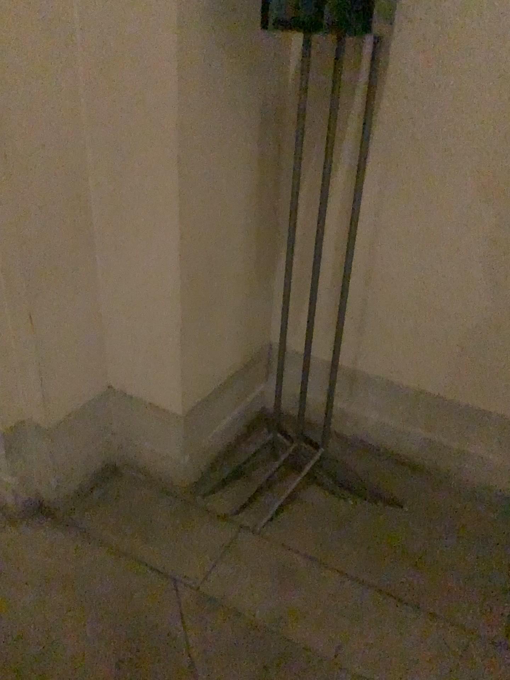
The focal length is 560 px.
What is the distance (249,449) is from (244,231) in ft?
2.59

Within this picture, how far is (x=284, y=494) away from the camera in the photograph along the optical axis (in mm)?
1917

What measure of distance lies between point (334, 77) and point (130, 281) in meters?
0.86

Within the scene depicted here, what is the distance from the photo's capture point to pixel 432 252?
1.79 meters

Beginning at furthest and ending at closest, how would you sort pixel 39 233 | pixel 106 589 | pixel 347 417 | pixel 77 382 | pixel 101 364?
1. pixel 347 417
2. pixel 101 364
3. pixel 77 382
4. pixel 106 589
5. pixel 39 233

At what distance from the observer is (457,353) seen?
188cm

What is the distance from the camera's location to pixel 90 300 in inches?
68.0

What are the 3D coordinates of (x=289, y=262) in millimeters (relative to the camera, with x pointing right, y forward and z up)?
(126, 1986, 246)

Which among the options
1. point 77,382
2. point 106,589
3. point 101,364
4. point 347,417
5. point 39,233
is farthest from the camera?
point 347,417

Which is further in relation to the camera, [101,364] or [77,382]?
[101,364]

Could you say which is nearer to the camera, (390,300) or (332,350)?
(332,350)

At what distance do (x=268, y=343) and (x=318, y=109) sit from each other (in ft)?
3.02

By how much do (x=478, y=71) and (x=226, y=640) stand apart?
1.65m

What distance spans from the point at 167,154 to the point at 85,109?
10.3 inches

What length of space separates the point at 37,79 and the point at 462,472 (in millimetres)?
1820

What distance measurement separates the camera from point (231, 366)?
205 centimetres

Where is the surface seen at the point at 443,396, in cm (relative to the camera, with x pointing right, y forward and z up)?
(66, 197, -22)

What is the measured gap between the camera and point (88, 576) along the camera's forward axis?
161 centimetres

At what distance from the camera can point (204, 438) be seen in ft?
6.49

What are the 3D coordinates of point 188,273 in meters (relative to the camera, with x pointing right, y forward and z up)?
(-0.19, 1.60, 0.17)

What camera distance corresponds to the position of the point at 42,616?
1495mm

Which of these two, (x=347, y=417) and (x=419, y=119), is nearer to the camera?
(x=419, y=119)

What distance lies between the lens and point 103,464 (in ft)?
6.45
